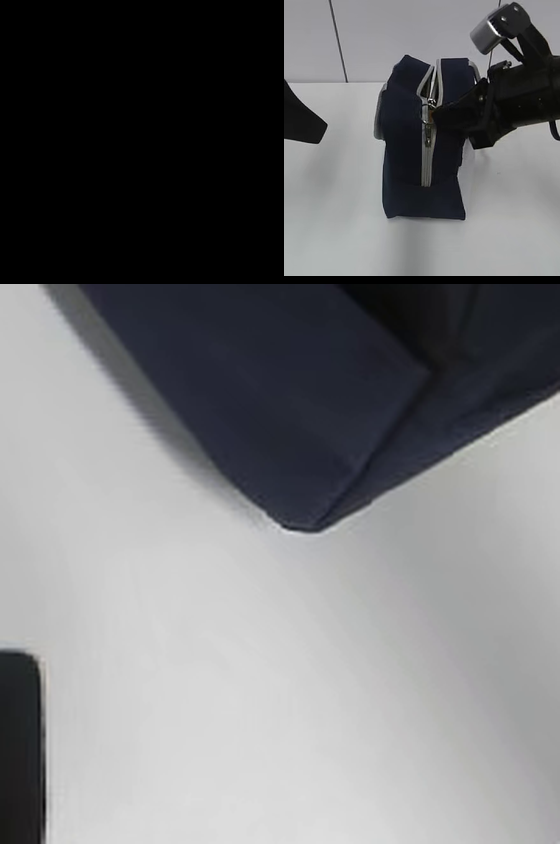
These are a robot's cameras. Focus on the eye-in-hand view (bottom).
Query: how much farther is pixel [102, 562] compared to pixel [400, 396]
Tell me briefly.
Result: Close to 10.7 cm.
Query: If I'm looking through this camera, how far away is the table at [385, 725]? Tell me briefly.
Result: Approximately 37.1 cm.
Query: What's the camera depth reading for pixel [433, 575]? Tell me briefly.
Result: Around 38.0 cm.
